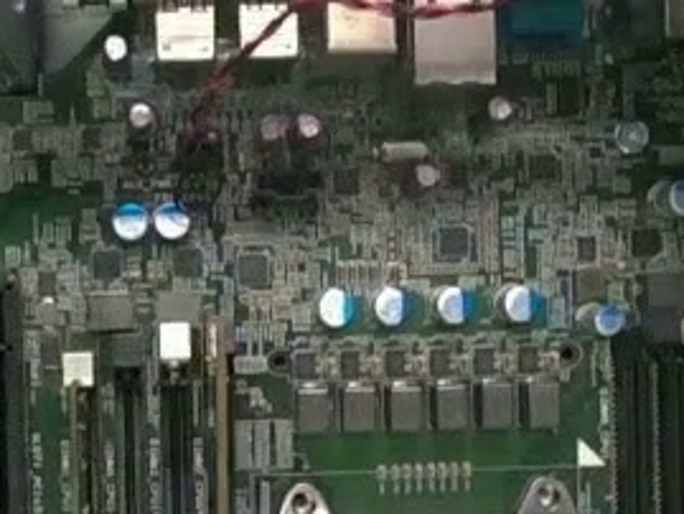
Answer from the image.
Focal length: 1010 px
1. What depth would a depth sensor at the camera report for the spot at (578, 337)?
About 244 mm.
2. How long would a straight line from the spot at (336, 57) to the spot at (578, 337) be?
About 87 mm.
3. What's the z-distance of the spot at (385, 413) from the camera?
About 235 mm.
